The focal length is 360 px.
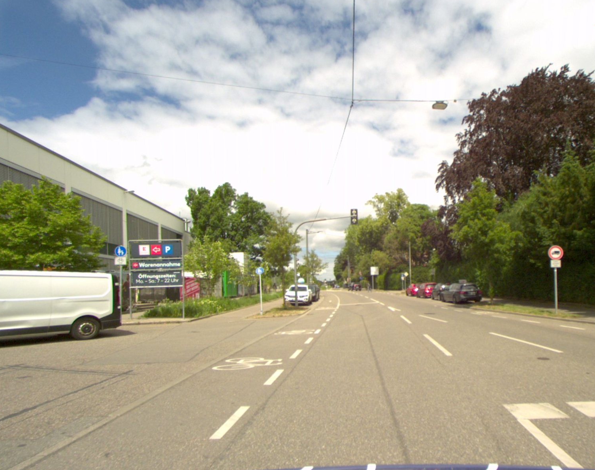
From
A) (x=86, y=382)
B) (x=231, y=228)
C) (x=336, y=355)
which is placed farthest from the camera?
(x=231, y=228)

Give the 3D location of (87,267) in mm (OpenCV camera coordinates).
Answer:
(-9886, 1764, 20173)

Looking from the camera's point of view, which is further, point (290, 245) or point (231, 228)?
point (231, 228)

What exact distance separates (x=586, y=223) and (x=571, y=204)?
3.67 ft

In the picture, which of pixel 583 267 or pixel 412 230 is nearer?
pixel 583 267

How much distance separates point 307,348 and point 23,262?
601 inches

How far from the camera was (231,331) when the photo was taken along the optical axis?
13379 millimetres

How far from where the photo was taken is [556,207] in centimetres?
1629

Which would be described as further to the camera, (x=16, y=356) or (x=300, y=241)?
(x=300, y=241)

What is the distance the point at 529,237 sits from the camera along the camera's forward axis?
1779 centimetres

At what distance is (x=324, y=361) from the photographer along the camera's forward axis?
298 inches

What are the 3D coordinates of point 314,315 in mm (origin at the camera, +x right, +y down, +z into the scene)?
(1081, 4456, 19734)

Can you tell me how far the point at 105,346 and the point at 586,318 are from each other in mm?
16501

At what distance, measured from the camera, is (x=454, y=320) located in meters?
13.5

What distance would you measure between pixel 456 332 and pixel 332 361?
4907 mm

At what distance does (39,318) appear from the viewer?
10730 millimetres

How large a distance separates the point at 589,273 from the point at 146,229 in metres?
41.9

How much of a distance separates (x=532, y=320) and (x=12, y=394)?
50.5 feet

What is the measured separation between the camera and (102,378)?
7282 millimetres

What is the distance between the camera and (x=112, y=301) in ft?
39.1

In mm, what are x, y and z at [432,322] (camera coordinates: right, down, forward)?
(5332, 3382, 13006)

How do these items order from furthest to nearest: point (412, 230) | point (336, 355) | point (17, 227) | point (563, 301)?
point (412, 230)
point (17, 227)
point (563, 301)
point (336, 355)

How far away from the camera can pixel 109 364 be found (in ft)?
28.2
